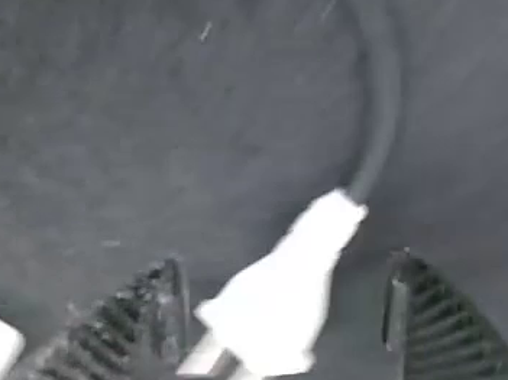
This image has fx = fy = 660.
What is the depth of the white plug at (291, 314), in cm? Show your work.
True size ~ 2.2 cm
Opposite edges: (247, 266), (315, 340)
Size in pixels = sqrt((315 - 247)**2 + (340 - 266)**2) = 100 px
Distance = focal length * true size / size in pixels = 660 * 2.2 / 100 = 14.5 cm
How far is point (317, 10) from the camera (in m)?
0.12
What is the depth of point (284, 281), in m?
0.14
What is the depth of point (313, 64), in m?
0.13
